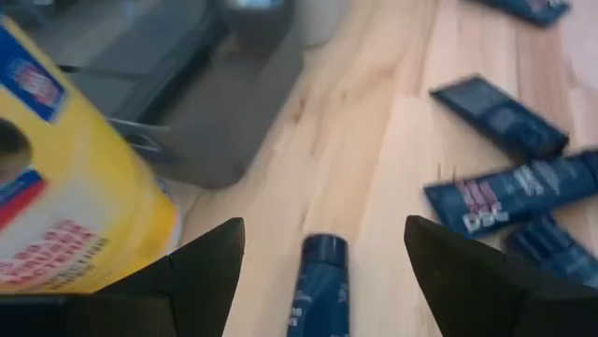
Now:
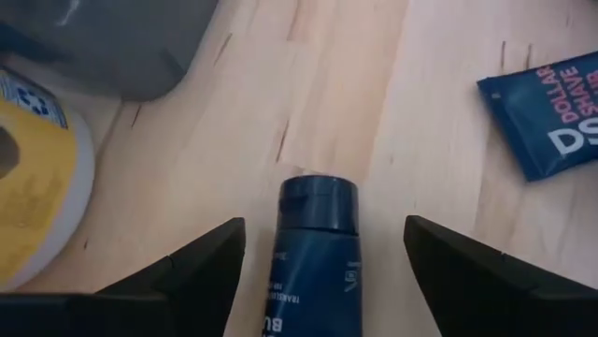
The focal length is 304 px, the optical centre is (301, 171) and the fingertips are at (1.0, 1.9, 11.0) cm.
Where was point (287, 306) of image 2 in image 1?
[304, 302]
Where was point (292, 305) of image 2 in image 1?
[308, 302]
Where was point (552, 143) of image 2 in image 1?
[464, 223]
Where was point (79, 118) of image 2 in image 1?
[177, 199]
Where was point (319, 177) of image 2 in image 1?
[326, 236]
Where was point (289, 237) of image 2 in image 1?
[307, 266]
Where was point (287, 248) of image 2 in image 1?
[306, 272]
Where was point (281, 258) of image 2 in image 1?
[303, 278]
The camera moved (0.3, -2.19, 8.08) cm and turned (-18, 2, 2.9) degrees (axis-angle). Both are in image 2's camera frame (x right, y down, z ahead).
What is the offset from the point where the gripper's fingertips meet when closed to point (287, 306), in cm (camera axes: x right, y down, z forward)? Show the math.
In image 1: (304, 302)
Lens distortion: small
With the camera's turn undone = (304, 302) rotated by (18, -2, -2.9) degrees = (297, 199)
Disparity in y = 199 - 306 = -107 px
Pixels from centre = 199 - 171 = 28 px
Depth = (focal length × move down - pixels from centre × move ahead) / disparity = (304 × (-2.19) - 28 × 8.08) / (-107) = (-665.76 - 226.24) / (-107) = -892 / (-107) = 8.3 cm
Right of the camera = (x - centre x) × depth / focal length = (287 - 301) × 8.3 / 304 = -0.4 cm
Down from the camera = (y - centre y) × depth / focal length = (306 - 171) × 8.3 / 304 = 3.7 cm
From the fingertips = (right, down, depth) - fingertips = (-0.4, 3.7, 8.3) - (1.0, 1.9, 11.0) = (-1.4, 1.8, -2.7) cm
Between the fingers? maybe
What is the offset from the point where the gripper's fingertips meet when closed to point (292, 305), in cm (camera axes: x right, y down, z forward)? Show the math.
In image 1: (308, 302)
Lens distortion: small
With the camera's turn undone = (308, 302) rotated by (18, -2, -2.9) degrees = (301, 199)
Disparity in y = 199 - 305 = -106 px
Pixels from centre = 199 - 171 = 28 px
Depth = (focal length × move down - pixels from centre × move ahead) / disparity = (304 × (-2.19) - 28 × 8.08) / (-106) = (-665.76 - 226.24) / (-106) = -892 / (-106) = 8.4 cm
Right of the camera = (x - centre x) × depth / focal length = (292 - 301) × 8.4 / 304 = -0.2 cm
Down from the camera = (y - centre y) × depth / focal length = (305 - 171) × 8.4 / 304 = 3.7 cm
From the fingertips = (right, down, depth) - fingertips = (-0.2, 3.7, 8.4) - (1.0, 1.9, 11.0) = (-1.2, 1.8, -2.6) cm
Between the fingers? maybe
